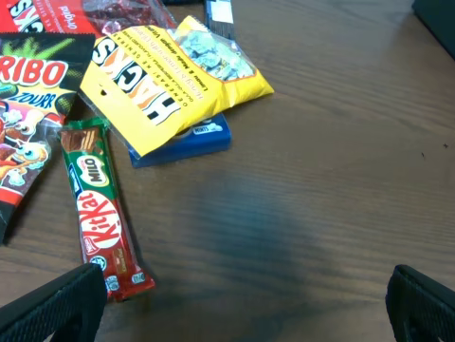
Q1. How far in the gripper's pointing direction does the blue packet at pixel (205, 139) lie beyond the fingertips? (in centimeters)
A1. 15.3

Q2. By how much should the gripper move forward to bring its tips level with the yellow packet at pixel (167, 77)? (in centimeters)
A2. 15.4

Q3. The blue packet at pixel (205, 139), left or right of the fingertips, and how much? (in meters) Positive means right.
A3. -0.030

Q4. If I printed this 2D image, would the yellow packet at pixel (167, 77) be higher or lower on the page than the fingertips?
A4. Higher

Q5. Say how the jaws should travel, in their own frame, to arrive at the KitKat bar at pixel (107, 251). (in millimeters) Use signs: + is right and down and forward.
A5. (-78, 46, 67)

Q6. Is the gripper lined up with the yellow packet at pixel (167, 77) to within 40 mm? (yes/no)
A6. No

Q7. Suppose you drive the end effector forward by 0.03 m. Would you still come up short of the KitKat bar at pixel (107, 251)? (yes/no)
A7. Yes

